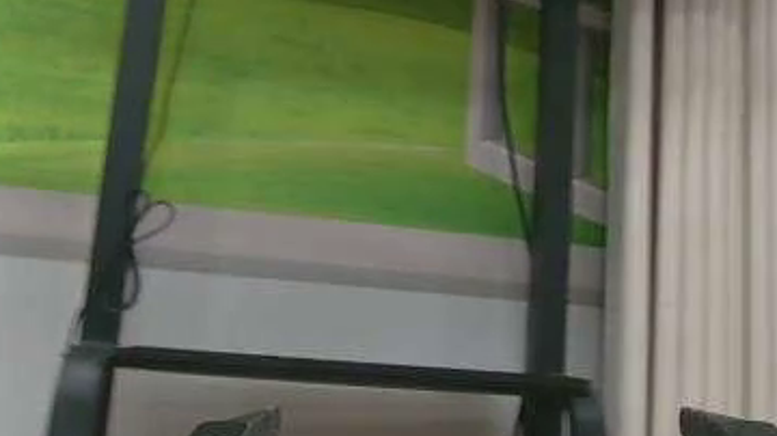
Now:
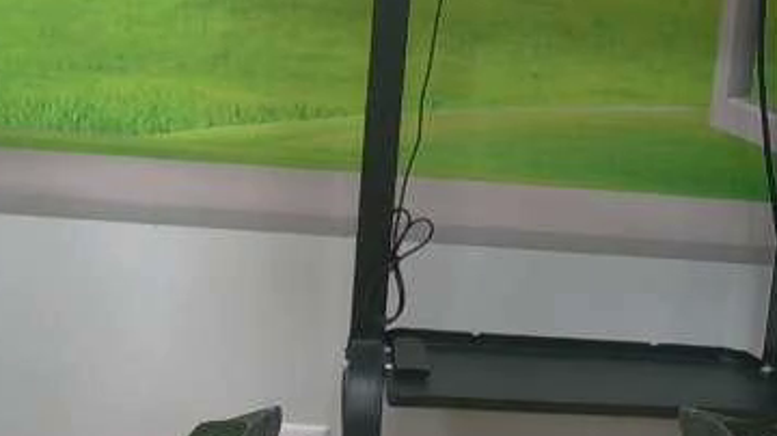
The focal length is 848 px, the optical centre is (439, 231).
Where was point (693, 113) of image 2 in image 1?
[449, 153]
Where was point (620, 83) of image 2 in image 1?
[378, 122]
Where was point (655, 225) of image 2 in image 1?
[416, 259]
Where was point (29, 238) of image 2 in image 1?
out of view
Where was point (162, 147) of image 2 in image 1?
out of view
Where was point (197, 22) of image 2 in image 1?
out of view
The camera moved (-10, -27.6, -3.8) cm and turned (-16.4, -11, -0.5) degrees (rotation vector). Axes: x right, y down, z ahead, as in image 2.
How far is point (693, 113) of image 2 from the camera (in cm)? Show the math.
Match in image 1: (449, 153)
Lens distortion: small
Corrected for the turn = (449, 153) rotated by (16.4, 11, 0.5) degrees = (624, -110)
Disparity in y = -110 - 113 = -223 px
Pixels from centre = -110 - 231 = -341 px
Depth = (focal length · move down - pixels from centre · move ahead) / disparity = (848 · (-27.6) - (-341) · (-3.8)) / (-223) = (-23404.8 - 1295.8) / (-223) = -24700.6 / (-223) = 110.8 cm
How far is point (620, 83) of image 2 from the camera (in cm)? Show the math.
Match in image 1: (378, 122)
Lens distortion: small
Corrected for the turn = (378, 122) rotated by (16.4, 11, 0.5) degrees = (546, -144)
Disparity in y = -144 - 83 = -227 px
Pixels from centre = -144 - 231 = -375 px
Depth = (focal length · move down - pixels from centre · move ahead) / disparity = (848 · (-27.6) - (-375) · (-3.8)) / (-227) = (-23404.8 - 1425) / (-227) = -24829.8 / (-227) = 109.4 cm
